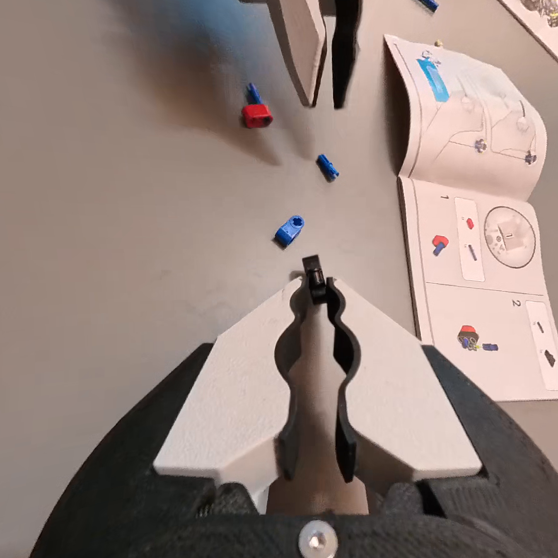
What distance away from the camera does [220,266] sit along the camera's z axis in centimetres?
16.0

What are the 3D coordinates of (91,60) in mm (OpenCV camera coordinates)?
(-89, -104, 187)

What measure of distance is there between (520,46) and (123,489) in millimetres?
429

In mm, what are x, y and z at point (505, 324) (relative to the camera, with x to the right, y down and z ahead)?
(136, 28, 182)

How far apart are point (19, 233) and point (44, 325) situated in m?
0.04

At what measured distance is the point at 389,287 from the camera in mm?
176

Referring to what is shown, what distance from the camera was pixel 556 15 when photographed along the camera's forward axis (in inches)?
13.27

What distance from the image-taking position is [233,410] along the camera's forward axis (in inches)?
2.90

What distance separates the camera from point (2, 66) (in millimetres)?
175

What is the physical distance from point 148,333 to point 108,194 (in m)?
0.07

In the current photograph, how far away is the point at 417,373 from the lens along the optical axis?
0.259ft

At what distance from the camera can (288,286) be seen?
0.12 meters

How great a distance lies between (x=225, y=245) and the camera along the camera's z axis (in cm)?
16.5

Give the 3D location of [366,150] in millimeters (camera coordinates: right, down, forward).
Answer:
(56, -77, 209)

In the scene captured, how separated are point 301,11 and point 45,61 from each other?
0.12m

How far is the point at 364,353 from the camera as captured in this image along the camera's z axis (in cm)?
8.7

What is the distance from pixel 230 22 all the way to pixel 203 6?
0.054 ft
